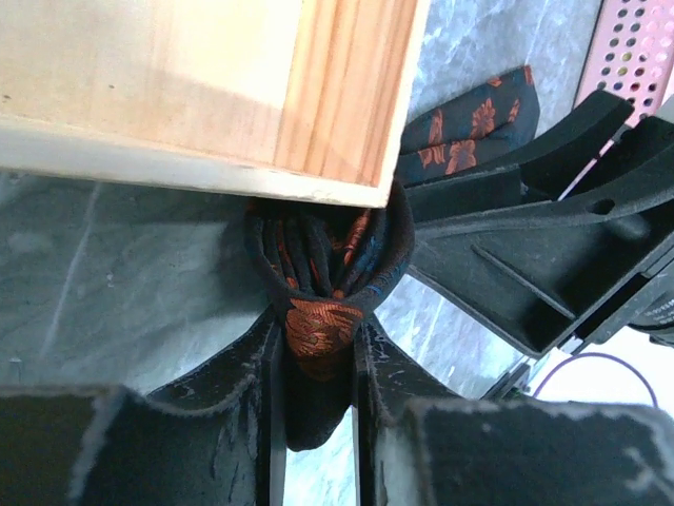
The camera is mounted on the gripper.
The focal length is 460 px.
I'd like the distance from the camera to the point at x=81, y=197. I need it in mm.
Estimated at 117 millimetres.

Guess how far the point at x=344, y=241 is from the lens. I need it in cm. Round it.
14 centimetres.

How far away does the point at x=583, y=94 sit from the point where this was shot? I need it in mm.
Estimated at 484 millimetres.

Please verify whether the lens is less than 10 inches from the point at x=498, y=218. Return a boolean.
true

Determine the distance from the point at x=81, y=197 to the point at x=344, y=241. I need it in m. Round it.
Estimated: 0.07 metres.

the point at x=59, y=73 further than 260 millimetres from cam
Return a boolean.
false

